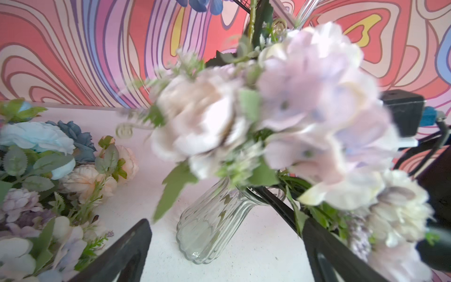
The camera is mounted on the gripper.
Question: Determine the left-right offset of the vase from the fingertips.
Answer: left: 2.5 cm

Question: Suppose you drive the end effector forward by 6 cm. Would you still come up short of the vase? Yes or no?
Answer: yes

